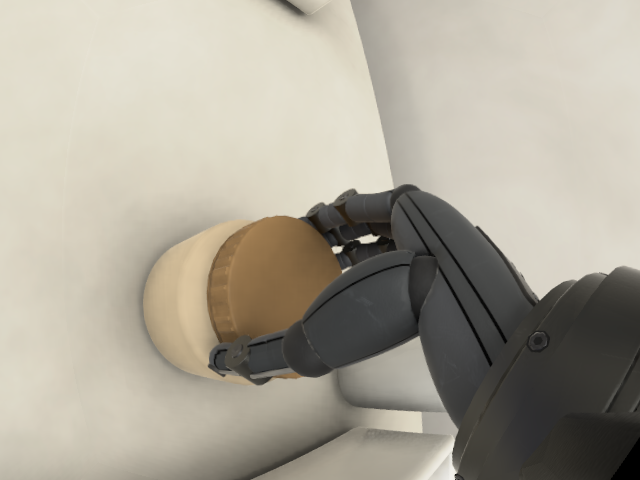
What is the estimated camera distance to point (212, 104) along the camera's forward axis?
0.246m

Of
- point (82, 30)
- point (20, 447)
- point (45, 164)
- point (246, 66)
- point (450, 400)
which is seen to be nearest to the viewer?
point (450, 400)

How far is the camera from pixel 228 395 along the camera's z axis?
0.203 meters

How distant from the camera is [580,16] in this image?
0.349 m

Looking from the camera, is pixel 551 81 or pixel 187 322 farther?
pixel 551 81

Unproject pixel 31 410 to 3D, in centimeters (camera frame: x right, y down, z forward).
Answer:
(-14.9, 8.8, 10.6)

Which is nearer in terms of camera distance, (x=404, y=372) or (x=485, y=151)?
(x=404, y=372)

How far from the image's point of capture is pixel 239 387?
0.211 meters

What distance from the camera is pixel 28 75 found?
0.130 m

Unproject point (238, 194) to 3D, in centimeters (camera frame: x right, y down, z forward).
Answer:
(-6.4, -3.6, 25.0)

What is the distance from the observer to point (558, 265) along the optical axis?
0.390 m

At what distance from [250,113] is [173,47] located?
3.67 inches

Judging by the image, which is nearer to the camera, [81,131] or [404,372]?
[81,131]

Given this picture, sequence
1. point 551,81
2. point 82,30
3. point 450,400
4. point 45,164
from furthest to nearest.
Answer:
point 551,81 > point 82,30 > point 45,164 > point 450,400

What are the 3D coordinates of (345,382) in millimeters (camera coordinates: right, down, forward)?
(23, 129, 278)

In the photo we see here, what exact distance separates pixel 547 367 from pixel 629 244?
0.491 metres

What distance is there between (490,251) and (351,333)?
0.136ft

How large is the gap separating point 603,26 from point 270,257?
0.650 meters

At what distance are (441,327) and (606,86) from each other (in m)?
0.564

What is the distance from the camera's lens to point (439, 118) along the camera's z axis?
0.537 m

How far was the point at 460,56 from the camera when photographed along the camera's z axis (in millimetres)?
510

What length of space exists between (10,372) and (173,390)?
10.0 centimetres

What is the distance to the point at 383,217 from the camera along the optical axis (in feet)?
0.429
